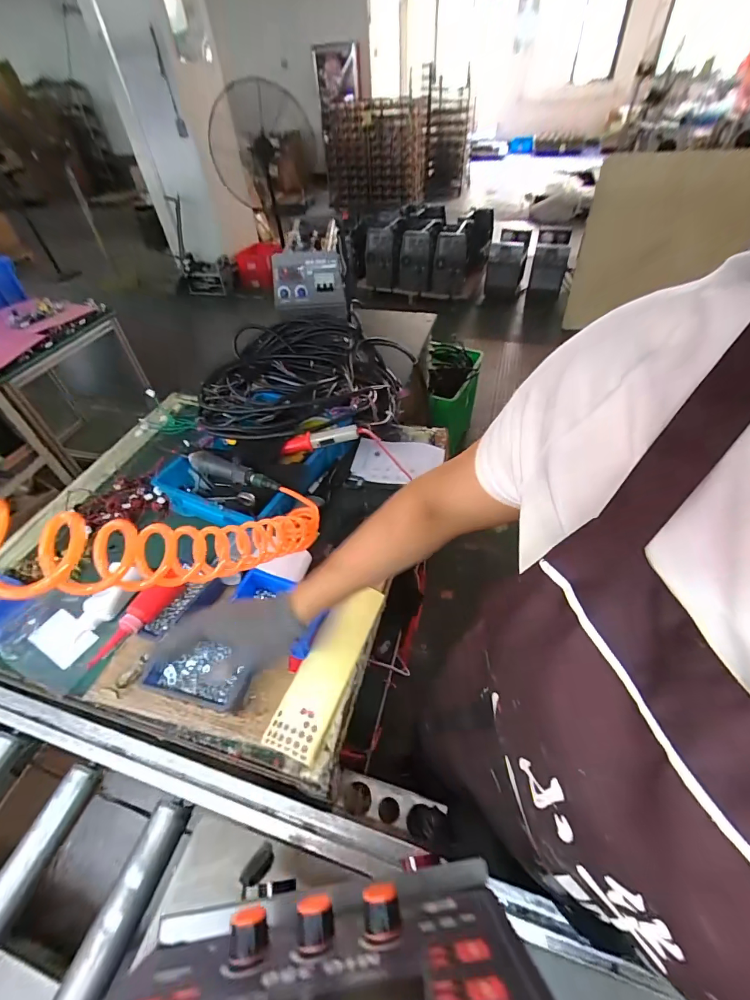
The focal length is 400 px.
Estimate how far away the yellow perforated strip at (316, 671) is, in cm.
60.3
